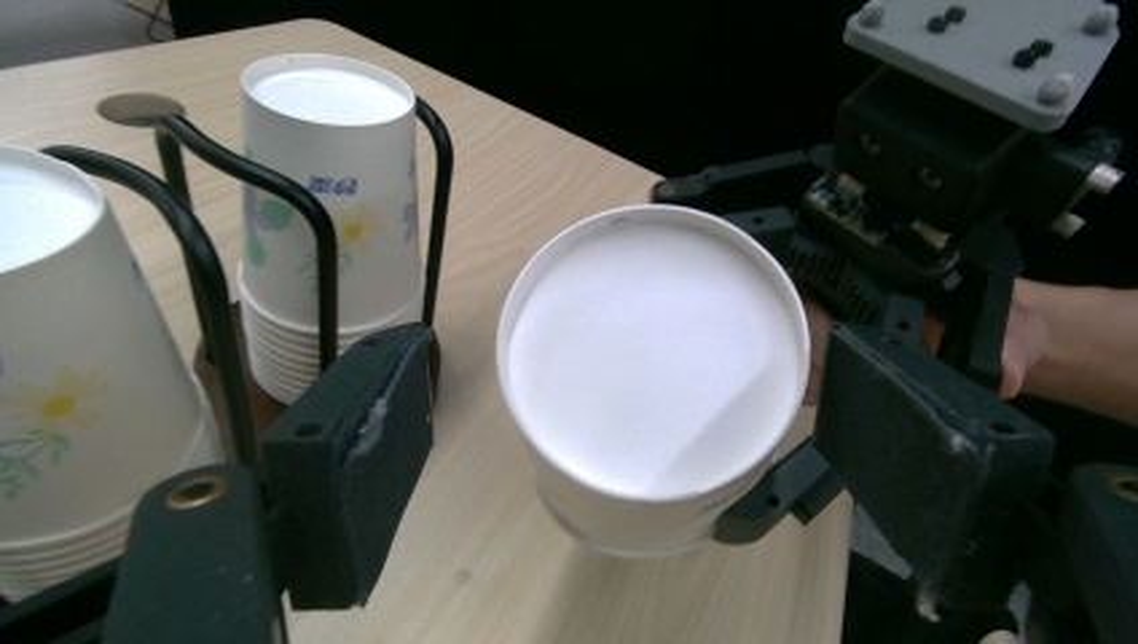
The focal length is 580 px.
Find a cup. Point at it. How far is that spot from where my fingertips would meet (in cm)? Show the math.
Where the fingertips would meet: at (619, 360), depth ≈ 11.4 cm
Cup: at (653, 339), depth ≈ 10.3 cm
Ahead = object depth - fingertip depth = 10.3 - 11.4 = -1.1 cm
Right of the fingertips ≈ 0.5 cm
Down from the fingertips ≈ -0.4 cm
Total distance = √(ahead² + right² + down²) = √((-1.1)² + 0.5² + (-0.4)²) = 1.3 cm
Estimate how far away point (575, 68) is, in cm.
85.8
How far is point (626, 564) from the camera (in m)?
0.250
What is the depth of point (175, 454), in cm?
16.9
